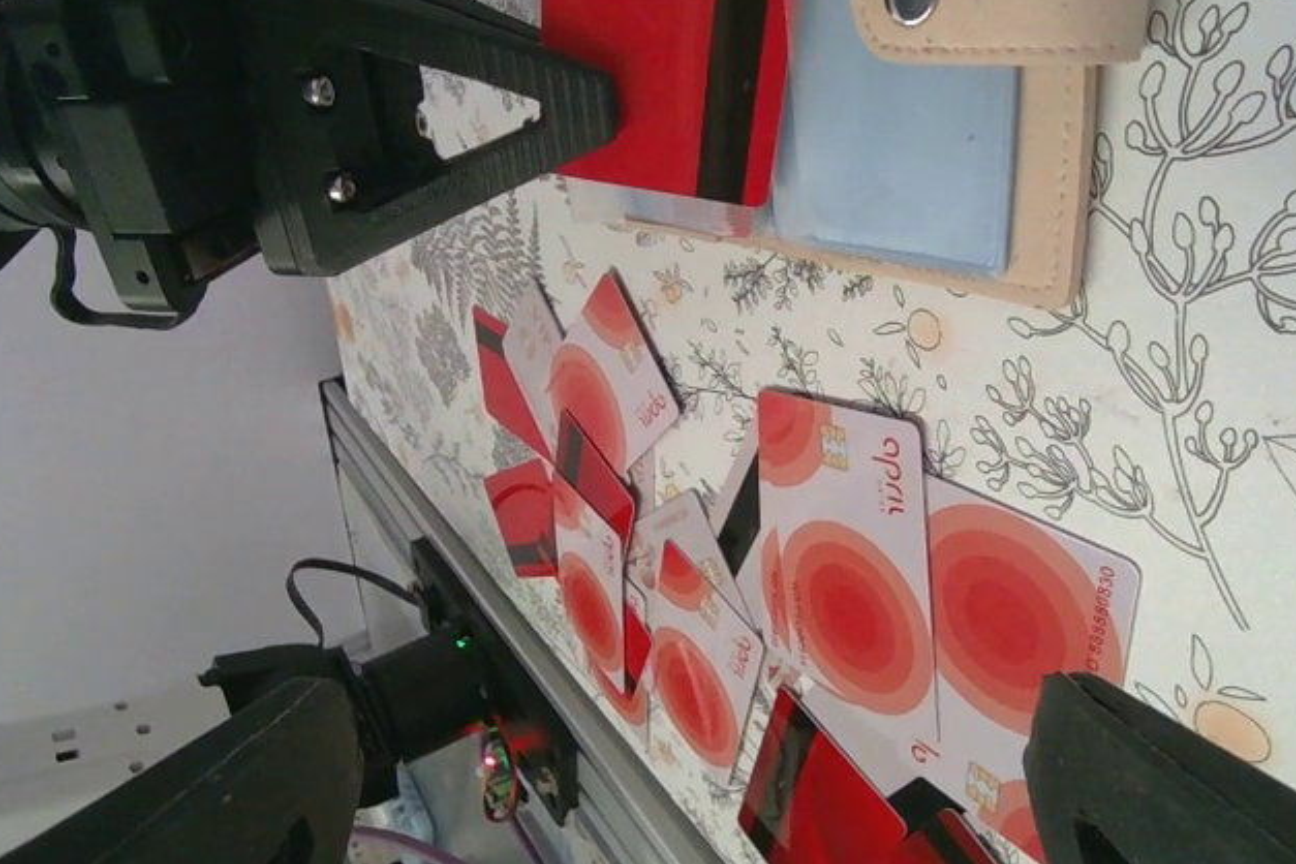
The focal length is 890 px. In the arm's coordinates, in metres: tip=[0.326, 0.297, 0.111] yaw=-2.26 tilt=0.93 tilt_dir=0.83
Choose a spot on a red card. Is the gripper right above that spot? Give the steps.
Red card: pixel (517, 488)
Going straight down, the gripper lands at: (1195, 462)
Offset right in the image ≈ -0.291 m
Offset up in the image ≈ -0.127 m
Image right, in the arm's axes = (cos(yaw), sin(yaw)) = (cos(-2.26), sin(-2.26)) = (-0.636, -0.772)
Image up, in the arm's axes = (-sin(yaw), cos(yaw)) = (0.772, -0.636)
Move = offset right × image right + offset up × image up = -0.291 × (-0.636, -0.772) + (-0.127) × (0.772, -0.636) = (0.087, 0.305) m
Goal = tip + move = (0.326, 0.297) + (0.087, 0.305) = (0.413, 0.602) m
Distance to move = √(0.087² + 0.305²) = 0.317 m
Lined up (within 0.02 m)? 0.317 ≥ 0.02, so no
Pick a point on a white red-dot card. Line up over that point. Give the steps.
White red-dot card: pixel (842, 453)
Going straight down, the gripper lands at: (1195, 462)
Offset right in the image ≈ -0.080 m
Offset up in the image ≈ -0.028 m
Image right, in the arm's axes = (cos(yaw), sin(yaw)) = (cos(-2.26), sin(-2.26)) = (-0.636, -0.772)
Image up, in the arm's axes = (-sin(yaw), cos(yaw)) = (0.772, -0.636)
Move = offset right × image right + offset up × image up = -0.080 × (-0.636, -0.772) + (-0.028) × (0.772, -0.636) = (0.029, 0.080) m
Goal = tip + move = (0.326, 0.297) + (0.029, 0.080) = (0.355, 0.377) m
Distance to move = √(0.029² + 0.080²) = 0.085 m
Already lined up (within 0.02 m)? 0.085 ≥ 0.02, so no
